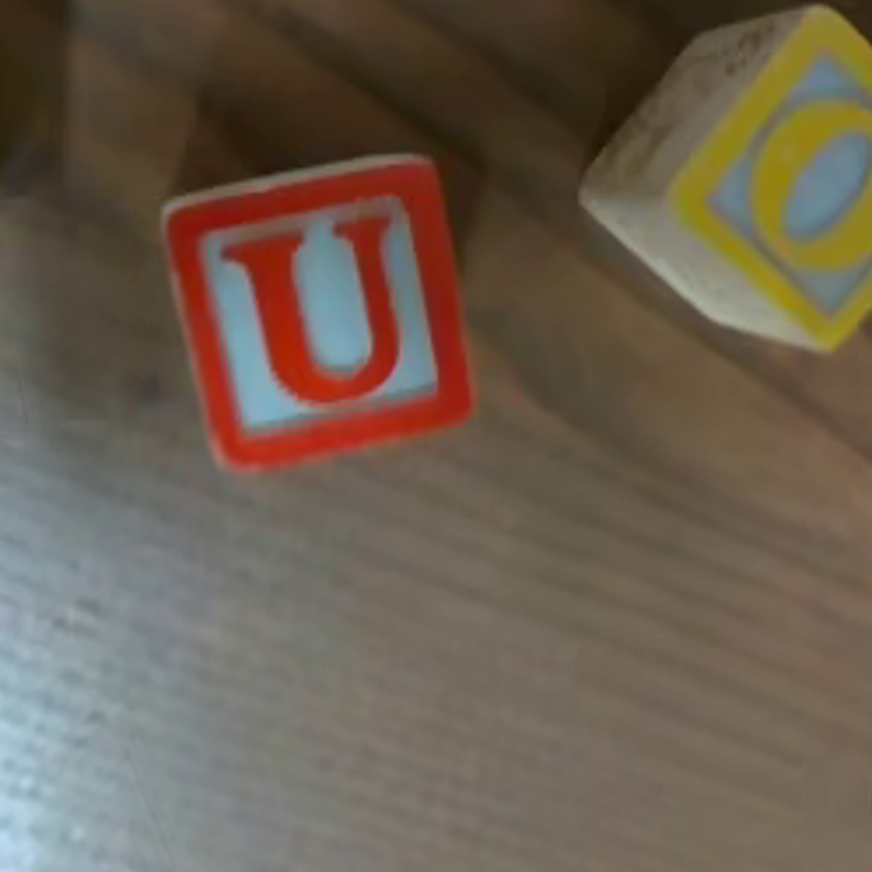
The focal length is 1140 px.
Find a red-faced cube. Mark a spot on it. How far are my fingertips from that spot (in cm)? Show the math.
Where the fingertips would meet: pixel (350, 782), depth ≈ 9.5 cm
Red-faced cube: pixel (309, 253), depth ≈ 12.2 cm
Ahead = object depth − fingertip depth = 12.2 − 9.5 = 2.7 cm
Right of the fingertips ≈ -0.5 cm
Down from the fingertips ≈ -4.7 cm
Distance = √(ahead² + right² + down²) = √(2.7² + (-0.5)² + (-4.7)²) = 5.4 cm
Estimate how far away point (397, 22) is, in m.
0.149
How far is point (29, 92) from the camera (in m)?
0.143
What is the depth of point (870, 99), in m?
0.129
